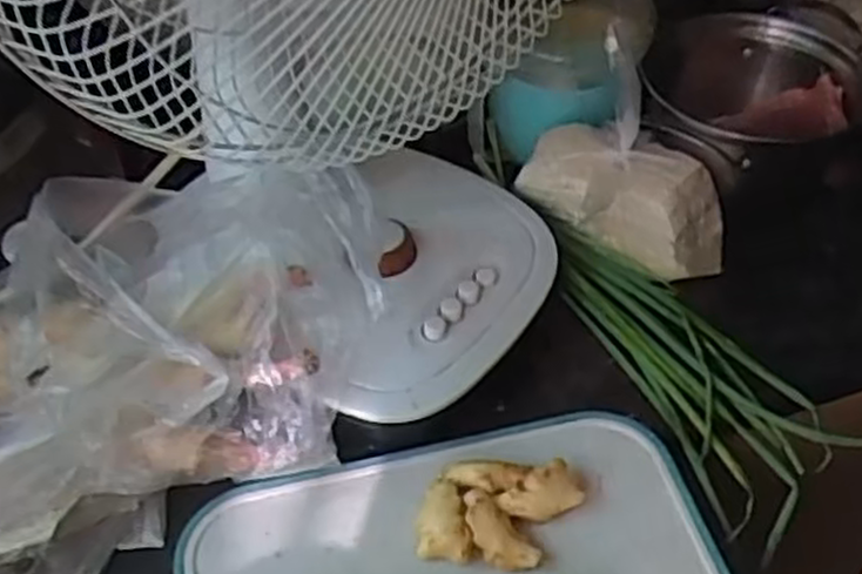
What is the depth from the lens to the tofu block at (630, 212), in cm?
61.7
